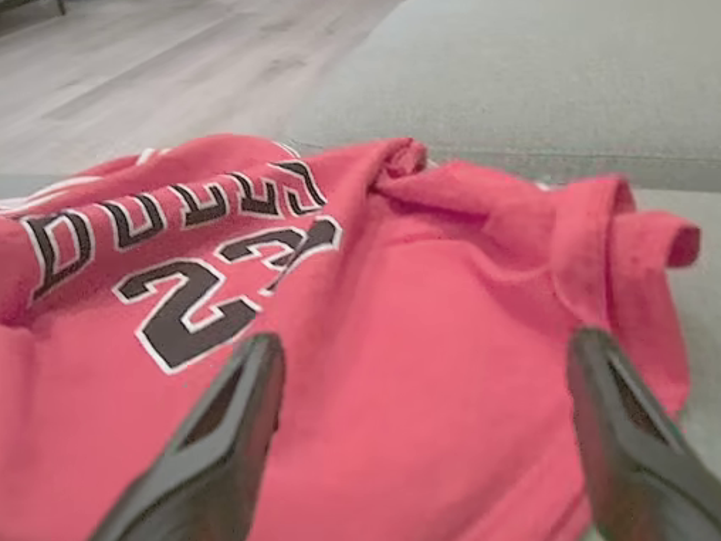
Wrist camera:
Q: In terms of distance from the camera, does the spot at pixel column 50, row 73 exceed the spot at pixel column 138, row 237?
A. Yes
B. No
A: A
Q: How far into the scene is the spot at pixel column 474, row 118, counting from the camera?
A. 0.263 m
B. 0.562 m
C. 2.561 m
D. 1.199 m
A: B
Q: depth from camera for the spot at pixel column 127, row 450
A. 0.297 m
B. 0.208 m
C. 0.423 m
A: B
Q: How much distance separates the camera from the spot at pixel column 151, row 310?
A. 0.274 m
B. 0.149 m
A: A
